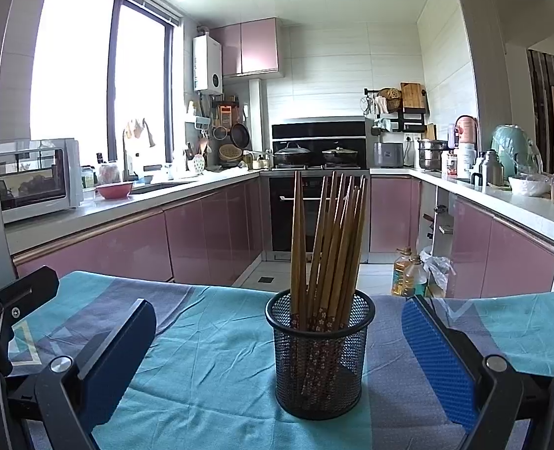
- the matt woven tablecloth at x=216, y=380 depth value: 0.27m
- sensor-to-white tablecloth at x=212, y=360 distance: Not in view
